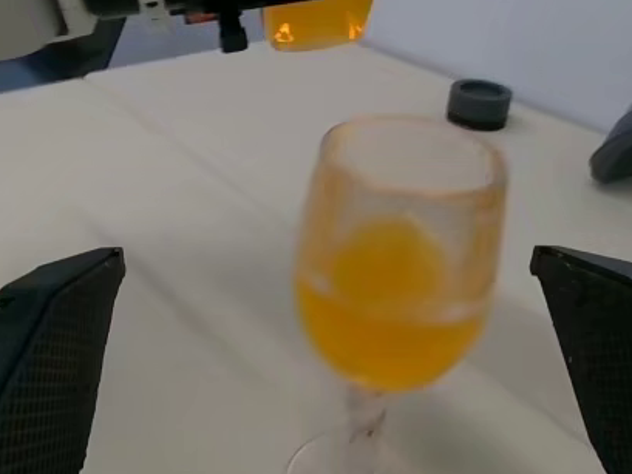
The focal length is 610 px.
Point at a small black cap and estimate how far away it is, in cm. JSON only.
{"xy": [479, 104], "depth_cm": 63.1}
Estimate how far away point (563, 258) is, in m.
0.096
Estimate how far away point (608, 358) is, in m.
0.083
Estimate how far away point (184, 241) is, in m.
0.453
